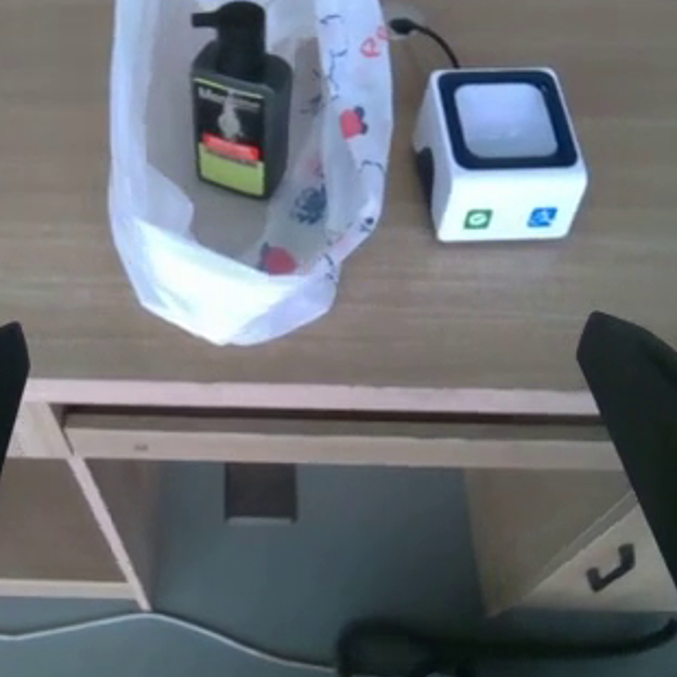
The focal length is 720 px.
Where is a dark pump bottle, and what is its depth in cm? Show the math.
Location: (241, 77)
Edge pixels: (193, 99), (289, 99)
Size in pixels = 289 - 193 = 96 px
Actual size ≈ 6.4 cm
Distance from the camera = focal length × actual size / size in pixels = 720 × 6.4 / 96 = 48.0 cm
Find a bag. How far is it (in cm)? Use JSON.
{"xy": [202, 250], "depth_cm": 38.1}
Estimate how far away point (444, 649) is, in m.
1.036
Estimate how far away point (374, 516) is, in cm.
114.5
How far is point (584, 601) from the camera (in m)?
0.964
